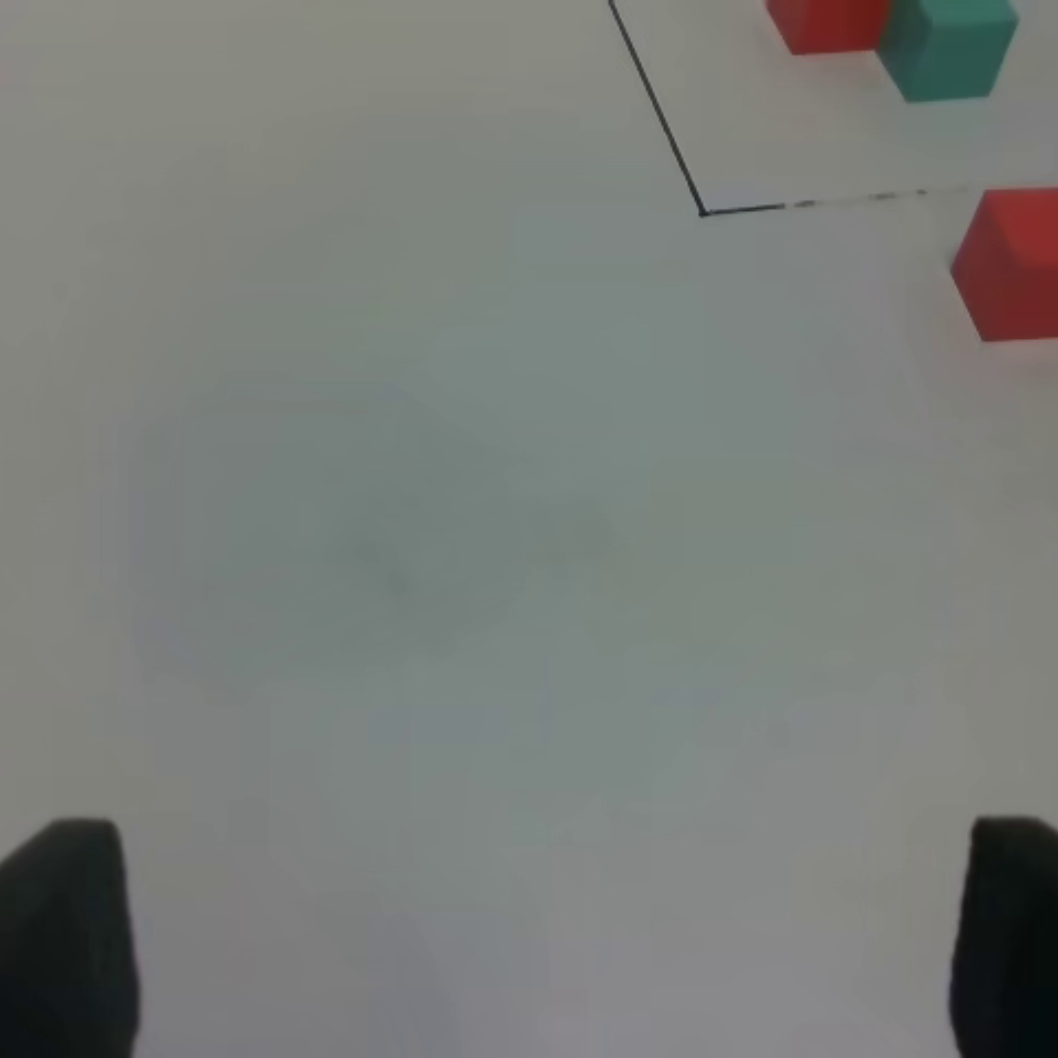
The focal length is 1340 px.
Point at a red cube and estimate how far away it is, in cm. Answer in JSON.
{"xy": [1037, 263], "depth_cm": 47.5}
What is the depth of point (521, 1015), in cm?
34.8
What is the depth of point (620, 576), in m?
0.431
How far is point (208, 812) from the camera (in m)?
0.378
